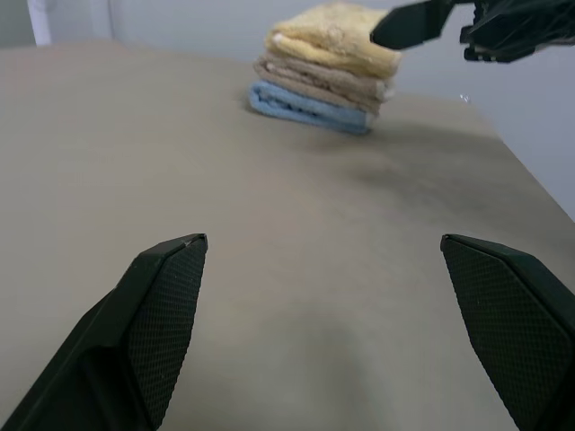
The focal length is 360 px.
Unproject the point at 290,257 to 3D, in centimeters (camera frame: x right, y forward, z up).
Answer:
(0.2, 20.2, -2.3)

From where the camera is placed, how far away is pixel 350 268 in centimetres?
20.0

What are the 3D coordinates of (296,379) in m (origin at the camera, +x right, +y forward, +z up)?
(0.004, 0.134, -0.062)

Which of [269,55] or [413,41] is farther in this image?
[269,55]

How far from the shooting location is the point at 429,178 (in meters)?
0.33

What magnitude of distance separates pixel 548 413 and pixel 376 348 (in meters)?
0.09

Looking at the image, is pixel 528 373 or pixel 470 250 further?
pixel 470 250

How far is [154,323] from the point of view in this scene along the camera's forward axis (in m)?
0.07

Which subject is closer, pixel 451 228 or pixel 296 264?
pixel 296 264

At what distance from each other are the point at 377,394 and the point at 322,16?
0.37 m

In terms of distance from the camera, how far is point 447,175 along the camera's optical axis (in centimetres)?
33.6

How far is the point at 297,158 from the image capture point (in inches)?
12.69

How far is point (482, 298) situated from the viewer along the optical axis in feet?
0.27

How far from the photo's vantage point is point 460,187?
0.32 metres

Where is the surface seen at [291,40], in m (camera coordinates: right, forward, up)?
(0.004, 0.366, 0.183)

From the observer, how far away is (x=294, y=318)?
162mm

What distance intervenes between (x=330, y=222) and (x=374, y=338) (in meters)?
0.10

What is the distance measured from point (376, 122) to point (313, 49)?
131mm

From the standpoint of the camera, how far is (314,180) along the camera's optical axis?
11.30 inches

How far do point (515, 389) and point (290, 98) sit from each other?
14.48 inches

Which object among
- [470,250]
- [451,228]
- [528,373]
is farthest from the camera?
[451,228]

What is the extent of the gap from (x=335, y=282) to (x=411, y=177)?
0.17m

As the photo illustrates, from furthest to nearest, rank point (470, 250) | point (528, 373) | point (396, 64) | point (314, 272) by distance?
point (396, 64)
point (314, 272)
point (470, 250)
point (528, 373)
